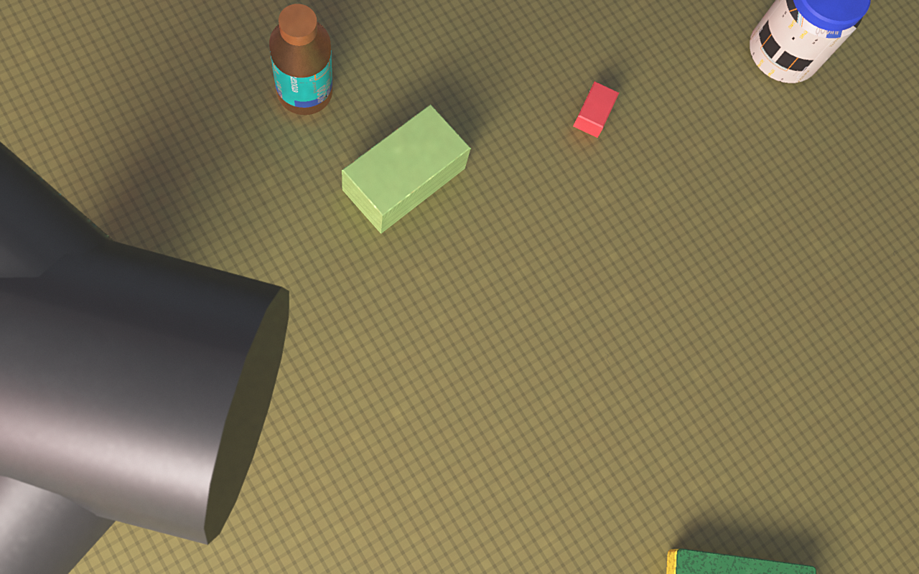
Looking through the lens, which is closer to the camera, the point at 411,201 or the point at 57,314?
the point at 57,314

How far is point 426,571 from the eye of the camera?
767 mm

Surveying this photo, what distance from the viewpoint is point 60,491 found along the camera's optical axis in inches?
12.70

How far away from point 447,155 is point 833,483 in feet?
1.422

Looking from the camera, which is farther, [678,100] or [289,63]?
[678,100]

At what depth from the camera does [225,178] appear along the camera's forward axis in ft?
2.761

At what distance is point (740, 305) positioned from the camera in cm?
85.9

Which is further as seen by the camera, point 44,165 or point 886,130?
point 886,130

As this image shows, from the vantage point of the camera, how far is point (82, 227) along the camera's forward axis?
342mm

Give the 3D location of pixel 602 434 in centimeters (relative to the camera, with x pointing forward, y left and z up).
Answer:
(81.3, -12.1, -12.5)

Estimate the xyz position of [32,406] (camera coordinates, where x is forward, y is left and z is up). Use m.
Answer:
(0.308, 0.137, -0.038)

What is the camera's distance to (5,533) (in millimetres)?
327

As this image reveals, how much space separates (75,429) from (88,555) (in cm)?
49.2

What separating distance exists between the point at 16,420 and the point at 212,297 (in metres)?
0.073

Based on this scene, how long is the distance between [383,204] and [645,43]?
31.9 cm

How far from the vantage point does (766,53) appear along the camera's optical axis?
35.56 inches

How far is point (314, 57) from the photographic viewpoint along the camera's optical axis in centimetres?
78.6
